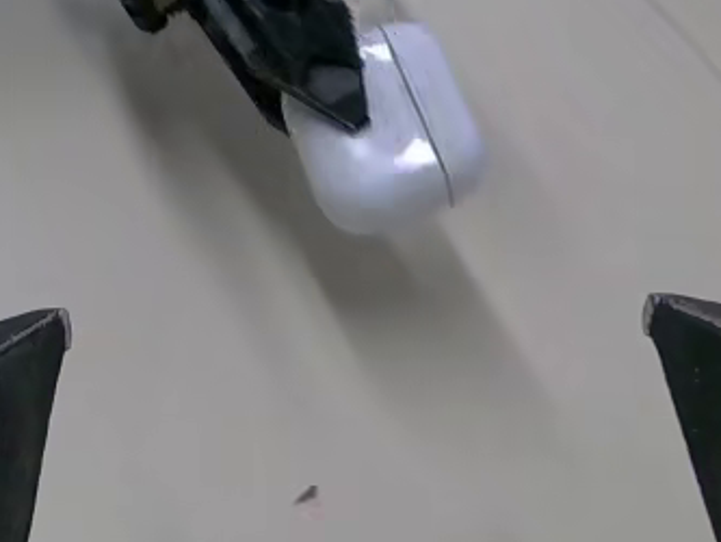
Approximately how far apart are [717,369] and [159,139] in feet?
0.701

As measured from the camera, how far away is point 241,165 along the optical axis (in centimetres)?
27.0

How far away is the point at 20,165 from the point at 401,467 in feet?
0.485

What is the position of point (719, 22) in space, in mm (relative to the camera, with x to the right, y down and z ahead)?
(149, -103, 362)

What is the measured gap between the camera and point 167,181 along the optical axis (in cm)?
26.1

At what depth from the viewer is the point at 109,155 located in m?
0.265

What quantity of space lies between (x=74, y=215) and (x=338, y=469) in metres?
0.109

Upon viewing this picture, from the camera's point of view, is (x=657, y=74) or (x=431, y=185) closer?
(x=431, y=185)

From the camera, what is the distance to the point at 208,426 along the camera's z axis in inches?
8.47

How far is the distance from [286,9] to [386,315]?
0.296 ft

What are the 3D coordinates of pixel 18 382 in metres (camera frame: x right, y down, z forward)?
(-0.035, 0.011, 0.085)

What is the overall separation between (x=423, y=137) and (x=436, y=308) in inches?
2.44

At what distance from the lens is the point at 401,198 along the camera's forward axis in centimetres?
20.1

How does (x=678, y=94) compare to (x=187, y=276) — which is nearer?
(x=187, y=276)

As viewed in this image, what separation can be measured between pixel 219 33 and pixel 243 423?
10.0 cm

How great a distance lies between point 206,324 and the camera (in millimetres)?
232

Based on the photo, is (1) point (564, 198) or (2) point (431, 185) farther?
(1) point (564, 198)

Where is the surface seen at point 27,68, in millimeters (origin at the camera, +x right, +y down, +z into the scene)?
(-115, -70, 283)

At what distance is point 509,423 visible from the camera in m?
0.229

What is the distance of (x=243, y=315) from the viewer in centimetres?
23.6

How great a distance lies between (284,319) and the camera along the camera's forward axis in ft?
0.779
